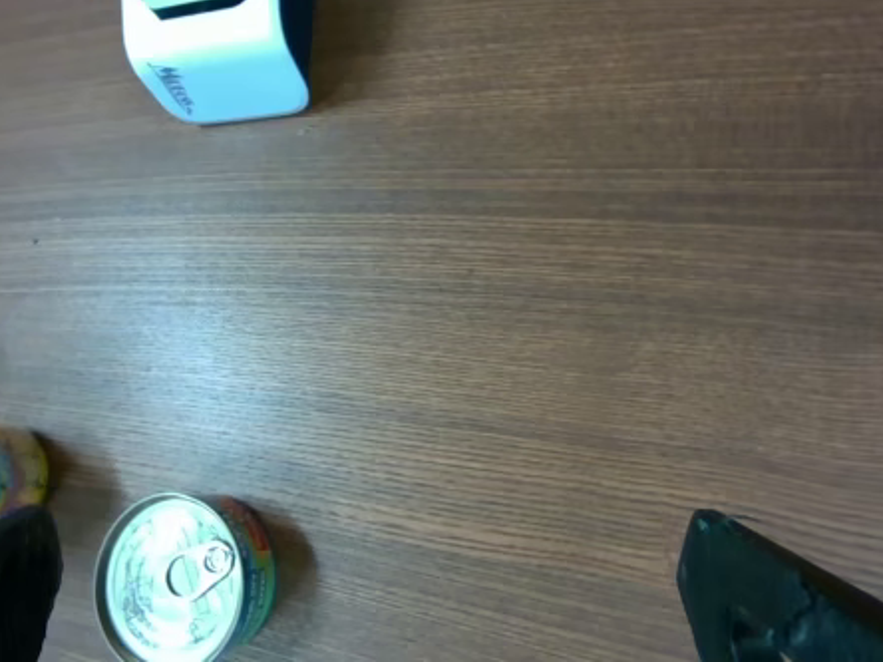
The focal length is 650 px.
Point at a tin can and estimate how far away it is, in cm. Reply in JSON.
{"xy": [183, 579], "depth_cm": 27.6}
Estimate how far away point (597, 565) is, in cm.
25.4
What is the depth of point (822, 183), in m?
0.26
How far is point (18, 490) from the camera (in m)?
0.32
